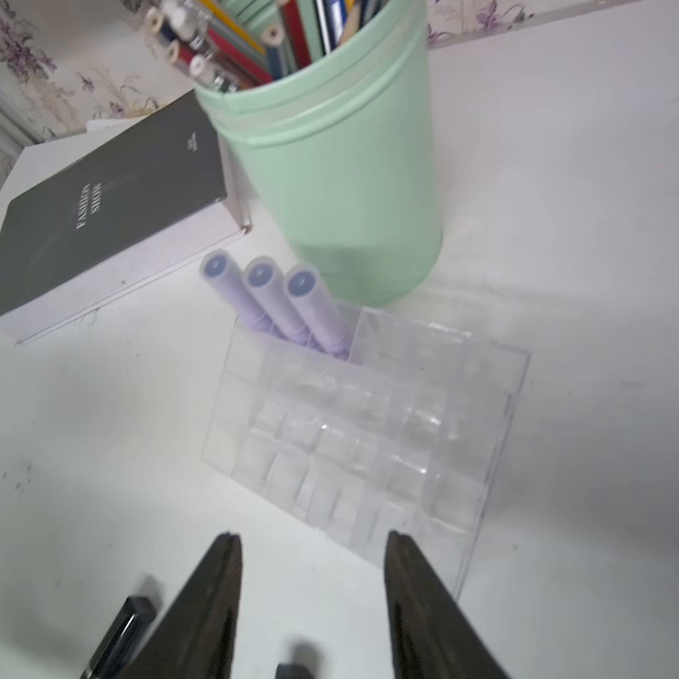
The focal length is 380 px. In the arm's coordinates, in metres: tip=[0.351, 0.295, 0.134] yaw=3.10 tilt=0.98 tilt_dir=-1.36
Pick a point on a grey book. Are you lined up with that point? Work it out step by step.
Grey book: at (112, 218)
Where the gripper would land if lowered vertically: (391, 549)
Offset right in the image: about -0.219 m
Offset up in the image: about 0.243 m
Image right, in the arm's axes = (cos(yaw), sin(yaw)) = (cos(3.10), sin(3.10)) = (-0.999, 0.042)
Image up, in the arm's axes = (-sin(yaw), cos(yaw)) = (-0.042, -0.999)
Move = offset right * image right + offset up * image up = -0.219 * (-0.999, 0.042) + 0.243 * (-0.042, -0.999) = (0.209, -0.252) m
New position = tip + move = (0.351, 0.295) + (0.209, -0.252) = (0.560, 0.043) m
Distance to move = sqrt(0.209^2 + (-0.252)^2) = 0.327 m
Lined up (within 0.02 m)? 0.327 >= 0.02, so no
